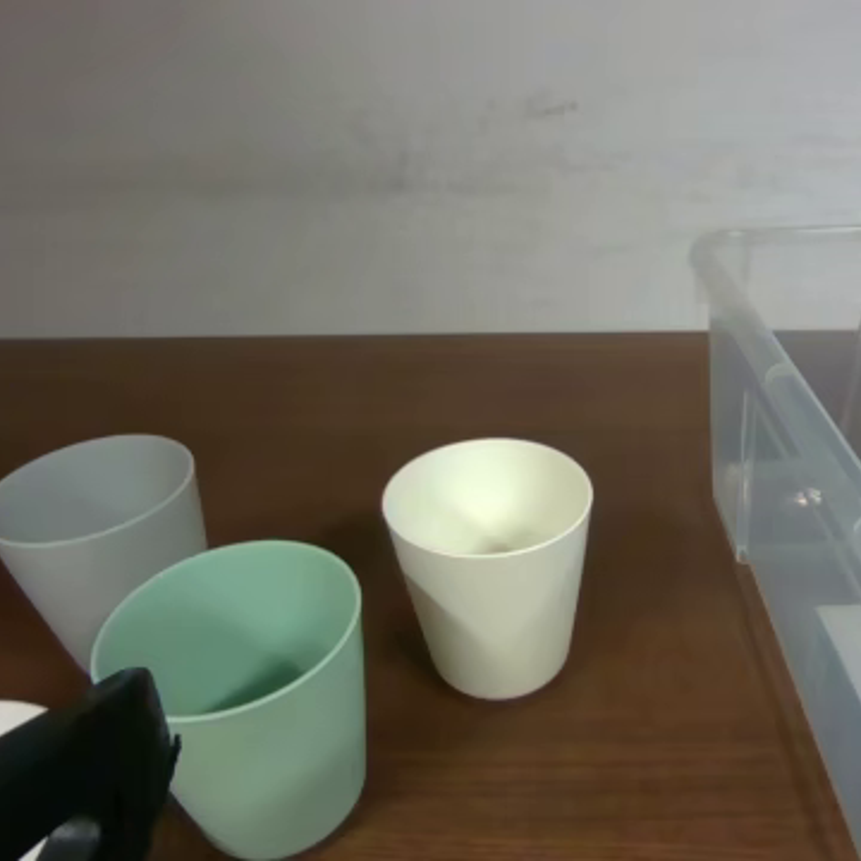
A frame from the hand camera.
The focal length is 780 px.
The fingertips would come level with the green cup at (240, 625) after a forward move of 147 mm.
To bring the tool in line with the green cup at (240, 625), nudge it left.
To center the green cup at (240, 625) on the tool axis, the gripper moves 110 mm to the left and 112 mm down.
